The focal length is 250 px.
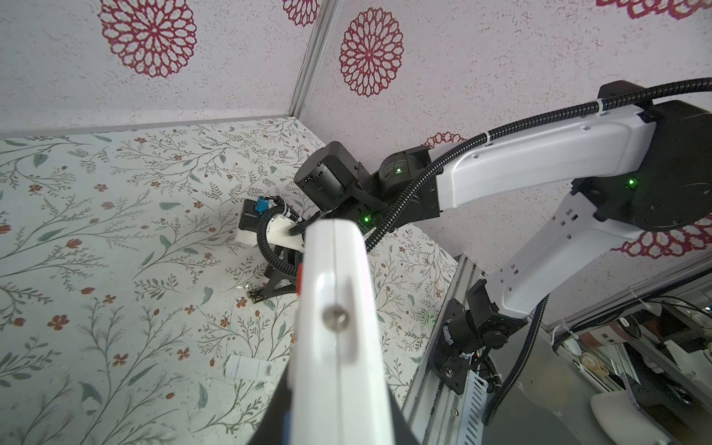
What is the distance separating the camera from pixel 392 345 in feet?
1.47

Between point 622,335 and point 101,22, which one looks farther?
point 622,335

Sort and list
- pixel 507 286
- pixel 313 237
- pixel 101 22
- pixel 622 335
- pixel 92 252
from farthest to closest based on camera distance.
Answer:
pixel 622 335 > pixel 101 22 > pixel 507 286 > pixel 92 252 > pixel 313 237

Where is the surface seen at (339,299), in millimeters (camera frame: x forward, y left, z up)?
(63, -1, -19)

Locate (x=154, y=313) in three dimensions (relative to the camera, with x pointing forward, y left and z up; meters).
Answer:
(0.327, 0.236, -0.115)

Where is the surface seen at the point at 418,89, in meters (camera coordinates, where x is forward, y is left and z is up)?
(0.687, -0.232, 0.338)

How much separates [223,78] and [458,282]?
2.611 feet

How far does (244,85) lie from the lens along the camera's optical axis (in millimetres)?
718

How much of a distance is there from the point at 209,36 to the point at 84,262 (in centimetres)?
51.0

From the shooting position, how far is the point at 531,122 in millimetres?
261

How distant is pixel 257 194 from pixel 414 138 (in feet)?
1.57

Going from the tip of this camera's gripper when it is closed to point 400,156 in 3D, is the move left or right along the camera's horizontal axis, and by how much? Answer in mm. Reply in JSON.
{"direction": "right", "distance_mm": 84}

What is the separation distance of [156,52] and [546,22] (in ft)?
2.64

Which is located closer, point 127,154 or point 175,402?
point 175,402

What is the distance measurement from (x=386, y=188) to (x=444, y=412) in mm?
370

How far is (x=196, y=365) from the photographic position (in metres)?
0.31

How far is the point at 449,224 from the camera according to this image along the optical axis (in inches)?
29.77

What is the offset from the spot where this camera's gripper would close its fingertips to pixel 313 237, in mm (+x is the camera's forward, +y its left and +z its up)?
(-14, 6, 46)

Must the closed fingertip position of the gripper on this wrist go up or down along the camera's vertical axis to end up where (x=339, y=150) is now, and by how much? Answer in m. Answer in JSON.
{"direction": "up", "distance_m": 0.127}

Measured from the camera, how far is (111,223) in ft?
1.24

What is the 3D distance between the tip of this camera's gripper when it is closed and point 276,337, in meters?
0.31

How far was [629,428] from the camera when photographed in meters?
0.50

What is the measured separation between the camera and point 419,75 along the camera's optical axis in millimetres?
674

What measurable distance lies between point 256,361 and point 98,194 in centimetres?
35.2

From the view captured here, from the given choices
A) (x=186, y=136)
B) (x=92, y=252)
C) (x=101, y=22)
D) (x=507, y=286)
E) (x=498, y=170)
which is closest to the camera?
(x=498, y=170)

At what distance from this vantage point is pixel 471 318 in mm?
465

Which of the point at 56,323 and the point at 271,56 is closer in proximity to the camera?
the point at 56,323
